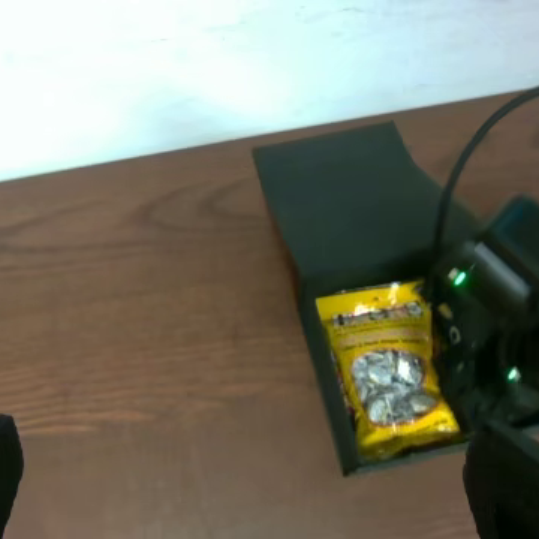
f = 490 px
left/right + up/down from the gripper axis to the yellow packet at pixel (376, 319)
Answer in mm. right 131, then down 175
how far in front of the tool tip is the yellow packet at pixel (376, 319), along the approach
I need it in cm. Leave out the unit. 32.5
